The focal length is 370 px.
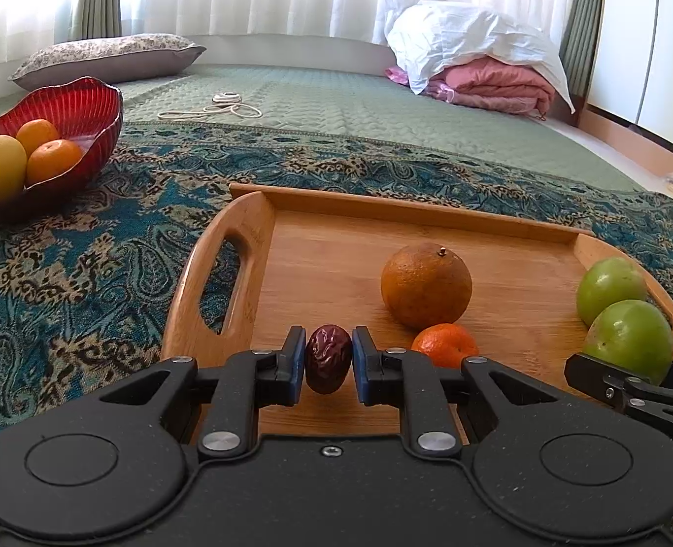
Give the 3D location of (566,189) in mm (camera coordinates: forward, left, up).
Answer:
(530, -395, 135)

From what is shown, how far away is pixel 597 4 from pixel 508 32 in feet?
2.168

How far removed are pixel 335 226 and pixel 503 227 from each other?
0.163m

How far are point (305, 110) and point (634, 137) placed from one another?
1288 mm

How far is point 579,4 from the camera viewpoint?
109.1 centimetres

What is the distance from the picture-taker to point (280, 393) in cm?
9.9

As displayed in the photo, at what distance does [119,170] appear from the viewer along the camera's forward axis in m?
0.352

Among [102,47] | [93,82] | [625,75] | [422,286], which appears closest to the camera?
[422,286]

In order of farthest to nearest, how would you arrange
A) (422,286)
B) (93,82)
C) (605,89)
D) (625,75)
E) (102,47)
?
1. (605,89)
2. (625,75)
3. (102,47)
4. (93,82)
5. (422,286)

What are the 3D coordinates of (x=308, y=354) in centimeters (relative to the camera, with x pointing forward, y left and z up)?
(14.2, 1.1, -3.2)

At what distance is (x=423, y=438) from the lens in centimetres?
6.4

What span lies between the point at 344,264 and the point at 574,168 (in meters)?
0.708

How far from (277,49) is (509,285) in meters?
1.502

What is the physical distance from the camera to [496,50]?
1067 mm

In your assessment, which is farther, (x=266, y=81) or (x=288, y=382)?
(x=266, y=81)

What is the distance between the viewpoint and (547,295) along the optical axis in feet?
0.847

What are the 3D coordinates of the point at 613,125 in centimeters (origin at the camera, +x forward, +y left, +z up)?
(113.4, -118.0, 59.6)

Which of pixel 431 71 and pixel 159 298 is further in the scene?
pixel 431 71

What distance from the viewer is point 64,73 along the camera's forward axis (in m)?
0.789

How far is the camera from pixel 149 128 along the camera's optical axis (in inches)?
18.58

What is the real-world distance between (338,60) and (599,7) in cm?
131.5

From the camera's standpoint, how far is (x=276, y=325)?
202mm

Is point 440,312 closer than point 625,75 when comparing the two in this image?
Yes
